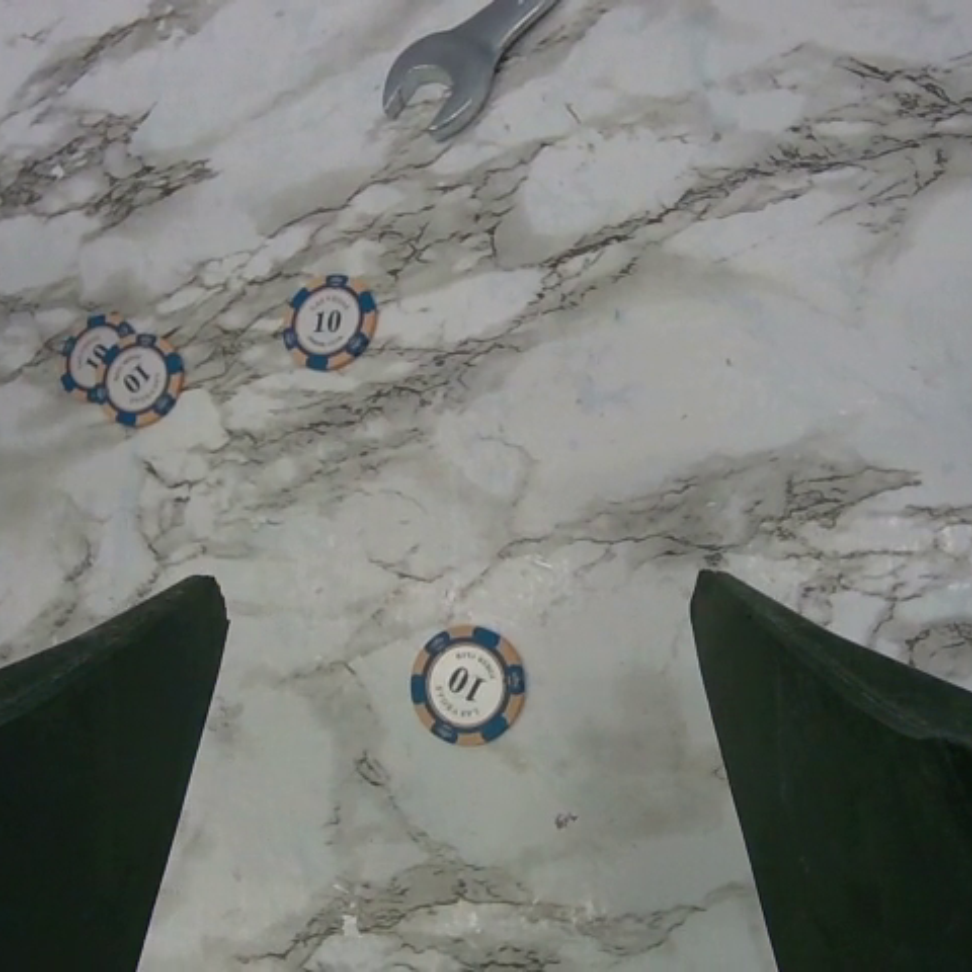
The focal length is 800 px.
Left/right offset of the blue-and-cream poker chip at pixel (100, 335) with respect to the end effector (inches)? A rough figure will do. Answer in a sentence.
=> The TCP must translate sideways to align with the blue-and-cream poker chip at pixel (100, 335), by 6 inches left.
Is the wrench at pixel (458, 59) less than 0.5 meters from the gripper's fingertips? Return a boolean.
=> true
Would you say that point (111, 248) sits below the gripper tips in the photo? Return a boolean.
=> False.
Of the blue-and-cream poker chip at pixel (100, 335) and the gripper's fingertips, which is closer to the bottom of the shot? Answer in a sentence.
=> The gripper's fingertips are nearer the bottom of the shot than the blue-and-cream poker chip at pixel (100, 335).
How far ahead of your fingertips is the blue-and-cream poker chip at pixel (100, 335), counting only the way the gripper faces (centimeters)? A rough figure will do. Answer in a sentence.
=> Projected onto the approach axis, the distance from the fingertips to the blue-and-cream poker chip at pixel (100, 335) comes to 20 centimeters.
